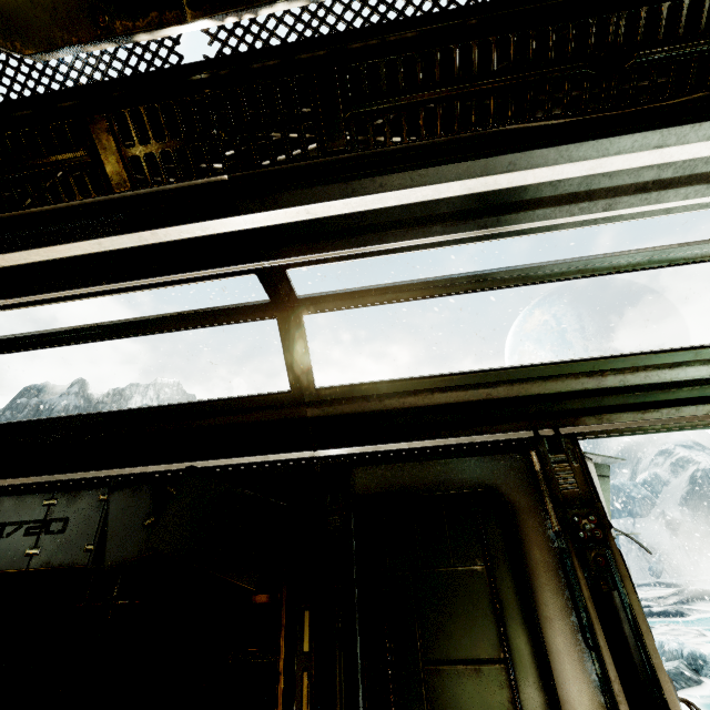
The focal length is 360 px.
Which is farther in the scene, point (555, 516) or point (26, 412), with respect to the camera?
point (26, 412)

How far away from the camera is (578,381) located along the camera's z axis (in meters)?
2.60

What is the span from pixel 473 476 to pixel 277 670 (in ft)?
5.97

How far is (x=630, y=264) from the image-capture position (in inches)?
93.6

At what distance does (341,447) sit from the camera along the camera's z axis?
9.39 ft

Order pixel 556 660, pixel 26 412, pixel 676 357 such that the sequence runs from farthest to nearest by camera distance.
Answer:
pixel 26 412, pixel 676 357, pixel 556 660

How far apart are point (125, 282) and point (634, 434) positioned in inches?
150

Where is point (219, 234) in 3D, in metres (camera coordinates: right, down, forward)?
(-0.77, -0.68, 2.01)

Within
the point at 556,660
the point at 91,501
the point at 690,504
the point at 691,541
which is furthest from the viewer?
the point at 690,504

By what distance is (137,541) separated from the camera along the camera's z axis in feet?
9.11

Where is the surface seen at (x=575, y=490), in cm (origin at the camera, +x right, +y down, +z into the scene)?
(150, 93, 242)

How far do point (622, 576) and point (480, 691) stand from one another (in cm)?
109

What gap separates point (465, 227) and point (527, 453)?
176 cm

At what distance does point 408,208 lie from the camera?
1.92m

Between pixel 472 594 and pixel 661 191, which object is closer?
pixel 661 191

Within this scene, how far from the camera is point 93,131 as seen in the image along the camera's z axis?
1724mm

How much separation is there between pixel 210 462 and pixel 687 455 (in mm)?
60985

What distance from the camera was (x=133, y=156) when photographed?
1.78m

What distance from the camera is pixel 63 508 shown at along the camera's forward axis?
3.01 metres

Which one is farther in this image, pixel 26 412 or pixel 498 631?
pixel 26 412

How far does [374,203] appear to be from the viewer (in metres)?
1.89

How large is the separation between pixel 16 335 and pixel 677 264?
4793 millimetres

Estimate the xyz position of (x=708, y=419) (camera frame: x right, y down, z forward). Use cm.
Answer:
(260, 48, 262)
